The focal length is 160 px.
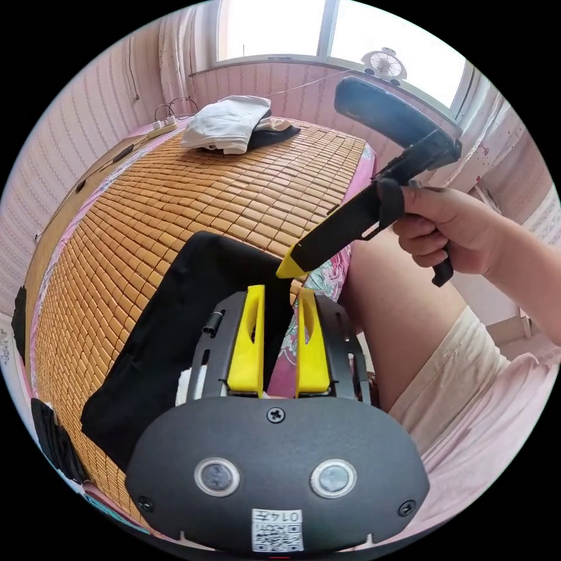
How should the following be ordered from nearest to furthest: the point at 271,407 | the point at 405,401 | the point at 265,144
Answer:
1. the point at 271,407
2. the point at 405,401
3. the point at 265,144

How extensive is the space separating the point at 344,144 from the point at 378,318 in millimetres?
692

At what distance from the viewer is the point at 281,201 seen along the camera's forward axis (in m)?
0.34

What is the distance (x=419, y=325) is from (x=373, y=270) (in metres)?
0.13

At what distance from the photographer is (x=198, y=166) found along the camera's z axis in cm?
38.9

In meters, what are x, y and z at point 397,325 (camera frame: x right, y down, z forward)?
(0.171, 0.059, 0.205)

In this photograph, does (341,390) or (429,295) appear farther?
(429,295)

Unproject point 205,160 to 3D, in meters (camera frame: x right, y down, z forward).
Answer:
(-0.247, -0.403, 0.402)

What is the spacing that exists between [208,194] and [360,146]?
2.181ft

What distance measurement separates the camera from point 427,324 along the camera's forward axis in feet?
0.56

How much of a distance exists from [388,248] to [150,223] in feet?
1.73

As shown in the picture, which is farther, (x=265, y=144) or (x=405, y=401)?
(x=265, y=144)

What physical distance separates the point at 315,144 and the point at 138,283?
69.7 centimetres

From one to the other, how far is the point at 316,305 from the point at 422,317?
19.4 centimetres

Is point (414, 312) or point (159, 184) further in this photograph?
point (159, 184)

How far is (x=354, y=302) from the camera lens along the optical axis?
30.5 centimetres

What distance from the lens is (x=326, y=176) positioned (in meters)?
0.39

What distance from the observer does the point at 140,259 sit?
0.887 ft

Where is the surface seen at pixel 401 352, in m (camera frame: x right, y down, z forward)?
(0.171, 0.096, 0.189)

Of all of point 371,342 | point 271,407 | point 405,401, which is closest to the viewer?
point 271,407

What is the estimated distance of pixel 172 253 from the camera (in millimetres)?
279

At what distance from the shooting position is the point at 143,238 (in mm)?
290

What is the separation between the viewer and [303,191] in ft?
1.17
